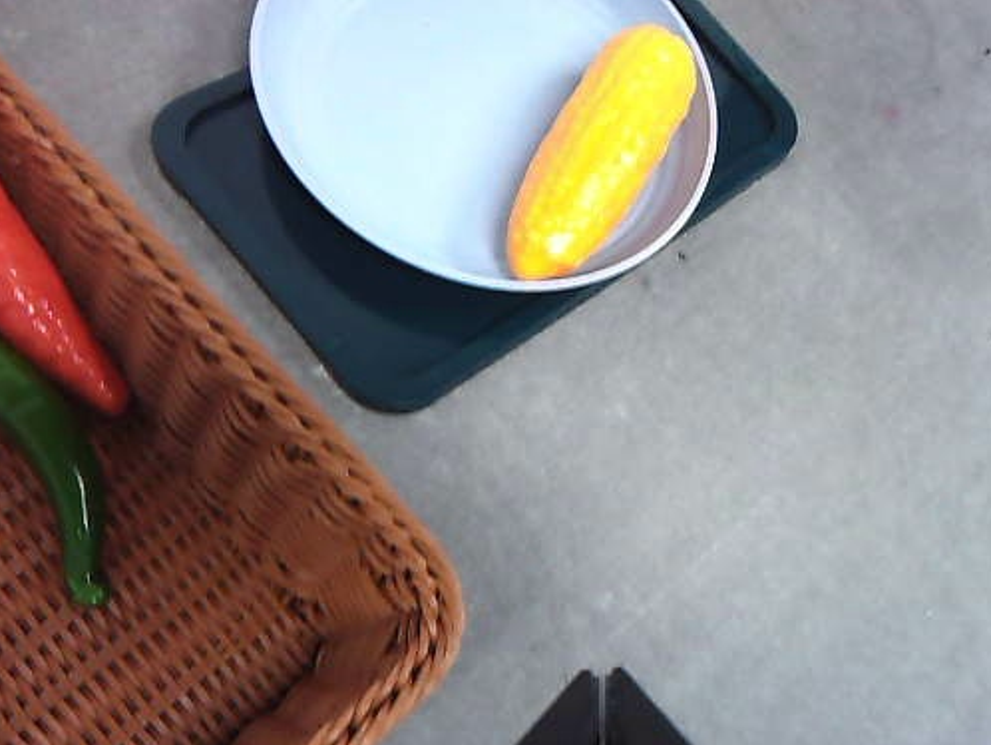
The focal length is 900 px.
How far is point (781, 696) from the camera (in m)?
0.37
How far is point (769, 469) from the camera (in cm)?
40.2
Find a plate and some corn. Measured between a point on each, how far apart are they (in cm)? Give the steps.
Plate: pixel (410, 112), depth ≈ 41.2 cm
Corn: pixel (599, 152), depth ≈ 38.3 cm
Offset in the image plane ≈ 9.0 cm
Depth offset = 41.2 - 38.3 = 2.9 cm
Straight-line distance = √(offset in the image plane² + depth offset²) = √(9.0² + 2.9²) = 9.5 cm
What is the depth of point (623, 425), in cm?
39.1
